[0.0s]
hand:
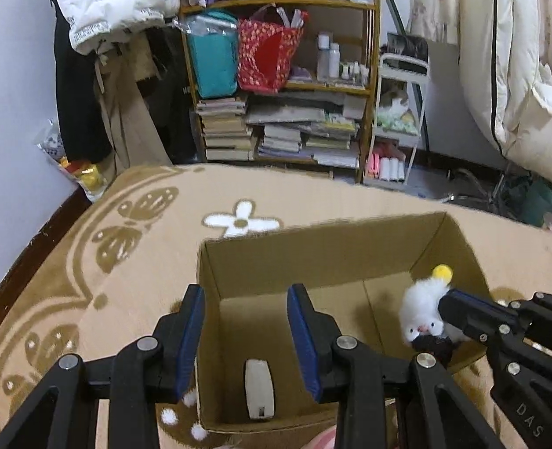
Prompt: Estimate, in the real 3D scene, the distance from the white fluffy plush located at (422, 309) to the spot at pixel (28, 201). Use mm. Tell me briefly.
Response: Around 1259 millimeters.

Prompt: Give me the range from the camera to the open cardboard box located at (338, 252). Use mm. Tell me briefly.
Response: 252 millimeters, roughly.

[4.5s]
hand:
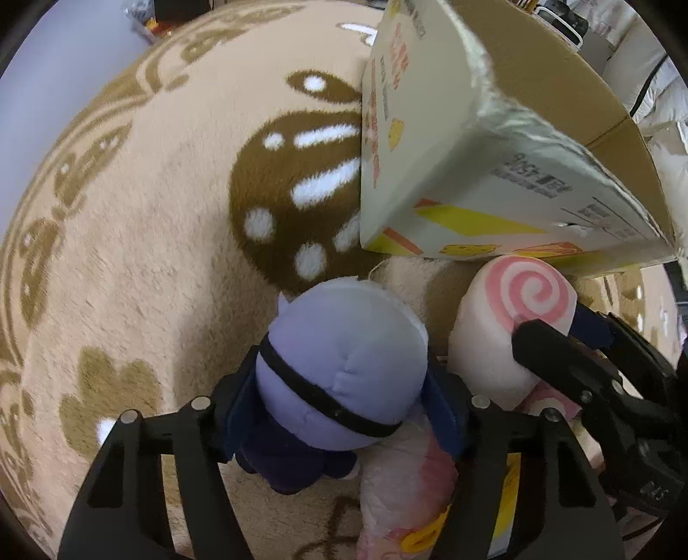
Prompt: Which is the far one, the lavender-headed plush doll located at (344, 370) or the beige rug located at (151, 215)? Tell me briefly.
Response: The beige rug, it's more distant.

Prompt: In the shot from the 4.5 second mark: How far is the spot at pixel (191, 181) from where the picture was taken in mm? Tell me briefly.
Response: Roughly 130 millimeters from the viewpoint.

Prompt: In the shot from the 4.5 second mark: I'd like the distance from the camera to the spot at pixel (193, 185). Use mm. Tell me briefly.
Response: Roughly 130 millimeters.

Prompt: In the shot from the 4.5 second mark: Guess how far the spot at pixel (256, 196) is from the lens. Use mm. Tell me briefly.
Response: About 133 millimeters from the camera.

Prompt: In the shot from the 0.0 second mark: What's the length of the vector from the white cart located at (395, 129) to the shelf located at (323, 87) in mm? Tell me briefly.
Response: I'd say 303 millimeters.

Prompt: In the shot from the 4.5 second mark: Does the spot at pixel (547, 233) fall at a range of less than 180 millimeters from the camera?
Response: Yes.

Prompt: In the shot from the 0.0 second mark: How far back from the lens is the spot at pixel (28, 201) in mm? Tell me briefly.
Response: 758 millimeters.

